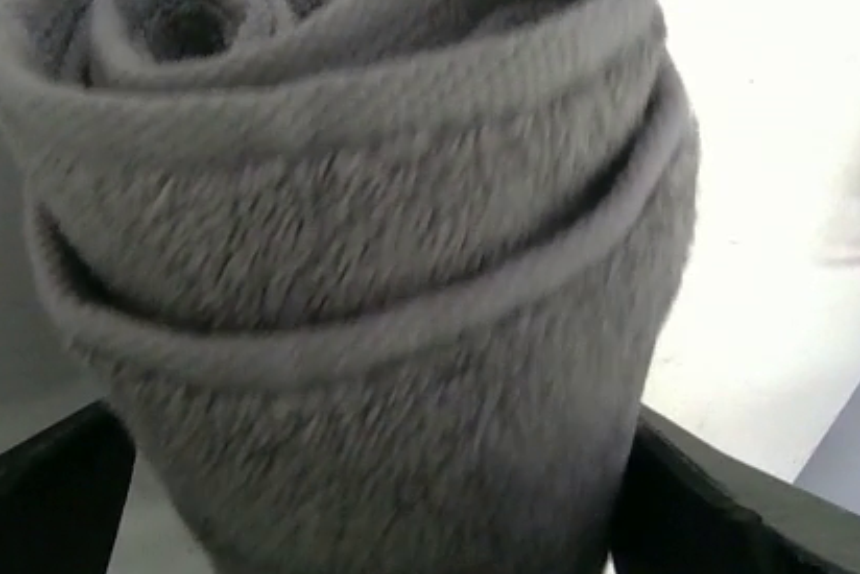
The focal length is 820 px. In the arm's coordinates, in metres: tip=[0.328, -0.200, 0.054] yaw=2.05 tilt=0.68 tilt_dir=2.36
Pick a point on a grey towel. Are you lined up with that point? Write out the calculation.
Grey towel: at (355, 224)
Where the gripper would land if lowered straight down: (246, 287)
Error right in the image ≈ -0.022 m, after correcting for the viewing angle (in raw pixels, the point is right of the landing spot)
Error up in the image ≈ 0.064 m
Image right, in the arm's axes = (cos(yaw), sin(yaw)) = (cos(2.05), sin(2.05)) = (-0.461, 0.887)
Image up, in the arm's axes = (-sin(yaw), cos(yaw)) = (-0.887, -0.461)
Move = error right · image right + error up · image up = -0.022 · (-0.461, 0.887) + 0.064 · (-0.887, -0.461) = (-0.047, -0.049) m
Target = tip + move = (0.328, -0.200) + (-0.047, -0.049) = (0.281, -0.249) m
Length of the move = √((-0.047)² + (-0.049)²) = 0.068 m
Lined up (within 0.02 m)? 0.068 ≥ 0.02, so no
